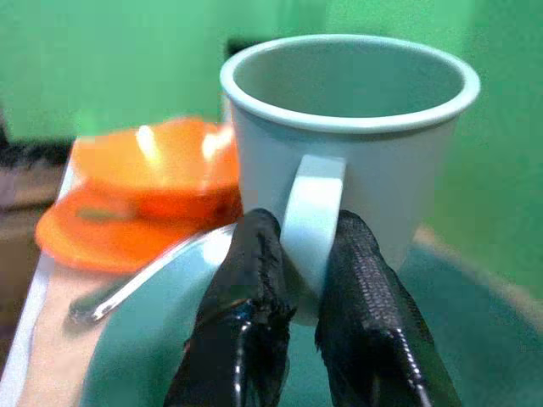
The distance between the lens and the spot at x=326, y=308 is 2.8 inches.
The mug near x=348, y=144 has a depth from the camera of 3.3 inches.
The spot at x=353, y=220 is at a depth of 3.3 inches.
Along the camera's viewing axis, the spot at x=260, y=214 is 3.6 inches out.
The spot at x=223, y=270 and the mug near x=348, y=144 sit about 1.6 inches from each other.
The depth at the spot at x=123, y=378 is 6.1 inches.
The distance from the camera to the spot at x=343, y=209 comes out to 3.5 inches.
